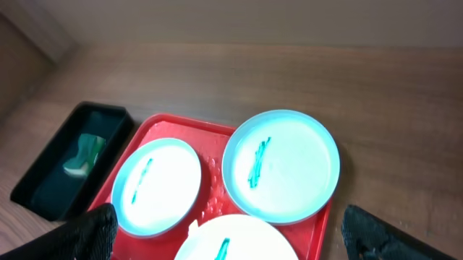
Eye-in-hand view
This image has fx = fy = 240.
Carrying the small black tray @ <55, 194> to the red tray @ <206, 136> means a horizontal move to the right in the frame.
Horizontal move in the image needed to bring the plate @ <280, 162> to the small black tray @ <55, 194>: left.
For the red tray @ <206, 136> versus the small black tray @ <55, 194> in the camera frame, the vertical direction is up.
